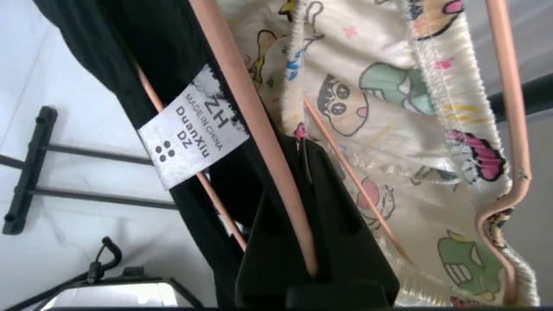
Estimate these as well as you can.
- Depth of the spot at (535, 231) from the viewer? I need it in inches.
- 38.8 inches
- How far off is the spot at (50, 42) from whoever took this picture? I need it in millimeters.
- 988 millimeters
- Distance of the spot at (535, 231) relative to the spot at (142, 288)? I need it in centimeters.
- 130.5 centimeters
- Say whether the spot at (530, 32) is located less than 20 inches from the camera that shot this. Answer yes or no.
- no
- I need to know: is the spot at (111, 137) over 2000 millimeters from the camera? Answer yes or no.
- no
